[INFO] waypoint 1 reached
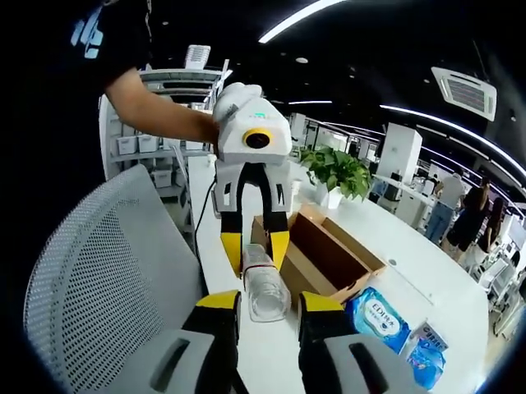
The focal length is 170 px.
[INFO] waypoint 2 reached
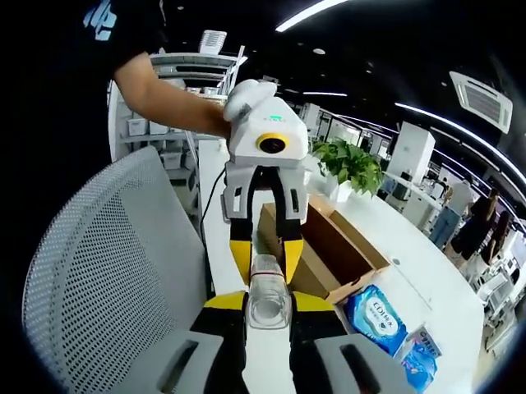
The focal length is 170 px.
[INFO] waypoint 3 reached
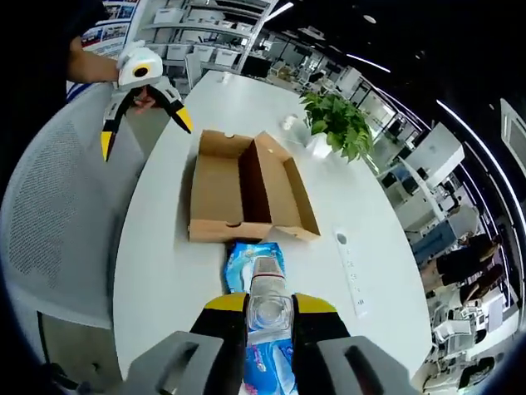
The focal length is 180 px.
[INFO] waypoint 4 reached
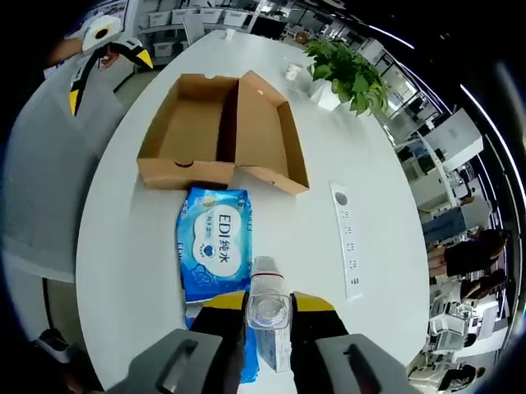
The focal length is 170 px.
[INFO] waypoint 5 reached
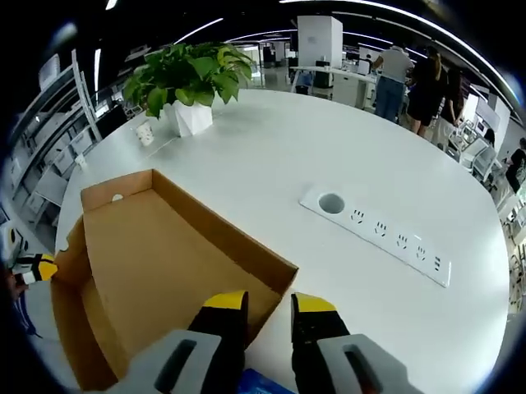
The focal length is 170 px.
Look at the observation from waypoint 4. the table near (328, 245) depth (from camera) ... 36 cm.
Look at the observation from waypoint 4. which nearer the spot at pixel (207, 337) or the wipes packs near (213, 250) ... The spot at pixel (207, 337).
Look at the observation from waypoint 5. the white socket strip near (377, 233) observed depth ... 22 cm.
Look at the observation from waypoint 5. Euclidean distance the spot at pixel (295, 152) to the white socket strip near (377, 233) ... 23 cm.
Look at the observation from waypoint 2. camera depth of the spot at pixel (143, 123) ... 148 cm.
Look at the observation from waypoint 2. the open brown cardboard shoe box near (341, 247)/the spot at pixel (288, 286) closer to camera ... The spot at pixel (288, 286).
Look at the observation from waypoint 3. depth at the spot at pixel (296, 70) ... 472 cm.
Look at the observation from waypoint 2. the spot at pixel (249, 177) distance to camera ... 18 cm.
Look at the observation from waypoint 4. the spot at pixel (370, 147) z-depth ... 63 cm.
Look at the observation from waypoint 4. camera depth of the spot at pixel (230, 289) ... 23 cm.
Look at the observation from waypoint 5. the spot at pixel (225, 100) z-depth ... 41 cm.
